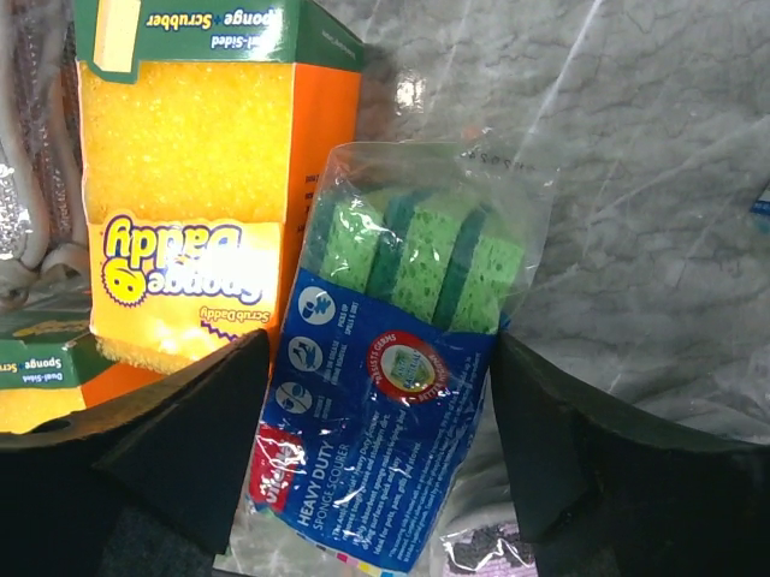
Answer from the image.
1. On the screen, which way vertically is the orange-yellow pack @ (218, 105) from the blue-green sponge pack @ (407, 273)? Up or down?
up
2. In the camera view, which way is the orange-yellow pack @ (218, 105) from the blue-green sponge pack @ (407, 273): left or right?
left
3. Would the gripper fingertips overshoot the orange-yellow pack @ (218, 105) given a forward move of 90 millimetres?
Yes.
